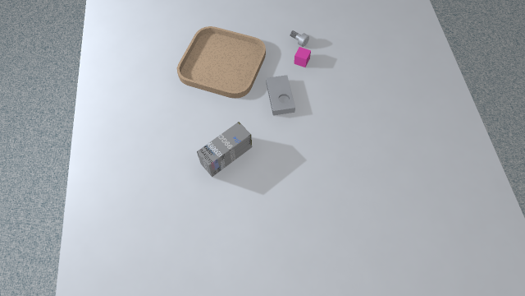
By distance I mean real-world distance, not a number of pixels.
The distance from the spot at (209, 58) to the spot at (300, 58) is 22.2 centimeters.
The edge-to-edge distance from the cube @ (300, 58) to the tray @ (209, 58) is 7.3 centimeters.
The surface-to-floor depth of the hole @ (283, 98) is 0.7 centimeters.
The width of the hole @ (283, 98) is 2.5 centimeters.
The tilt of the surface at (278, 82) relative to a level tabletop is 0 degrees.
